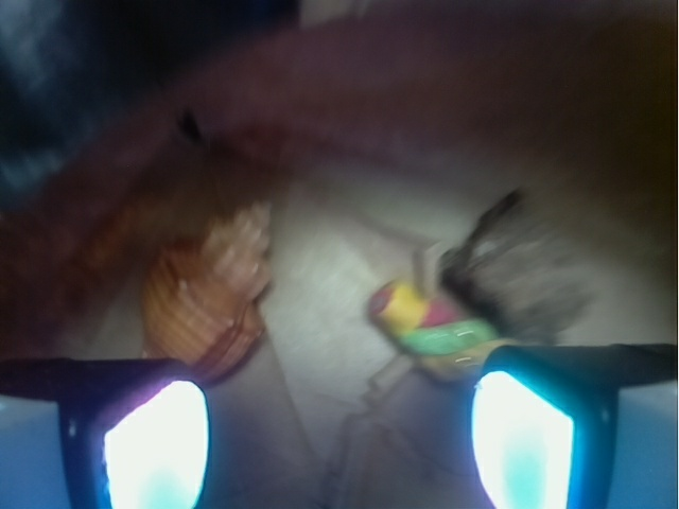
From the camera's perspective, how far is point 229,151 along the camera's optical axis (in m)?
0.118

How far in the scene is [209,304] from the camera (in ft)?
0.272

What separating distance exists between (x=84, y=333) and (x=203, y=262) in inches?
2.30

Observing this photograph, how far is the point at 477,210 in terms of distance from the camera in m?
0.101

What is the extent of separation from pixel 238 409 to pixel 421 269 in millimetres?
67

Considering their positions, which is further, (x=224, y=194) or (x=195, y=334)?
(x=224, y=194)

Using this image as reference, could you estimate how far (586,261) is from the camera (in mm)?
99

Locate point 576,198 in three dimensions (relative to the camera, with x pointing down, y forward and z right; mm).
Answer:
(-18, 100, 76)

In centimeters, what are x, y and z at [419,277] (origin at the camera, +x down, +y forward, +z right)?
(0.5, 10.2, 2.8)

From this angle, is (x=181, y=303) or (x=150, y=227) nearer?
(x=181, y=303)

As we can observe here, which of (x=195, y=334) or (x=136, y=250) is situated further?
(x=136, y=250)

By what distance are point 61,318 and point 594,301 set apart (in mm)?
165

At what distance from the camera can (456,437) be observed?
0.094 m

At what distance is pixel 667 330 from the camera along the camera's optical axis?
94 millimetres

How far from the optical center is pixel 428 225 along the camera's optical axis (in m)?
0.105

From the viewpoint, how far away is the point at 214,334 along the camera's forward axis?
0.083m

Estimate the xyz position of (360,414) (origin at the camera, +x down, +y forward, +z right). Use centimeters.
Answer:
(4.4, 9.8, 1.1)

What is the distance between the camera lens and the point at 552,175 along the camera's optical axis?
0.100 meters

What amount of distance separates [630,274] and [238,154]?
0.129 m

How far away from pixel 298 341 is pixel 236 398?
0.080 ft
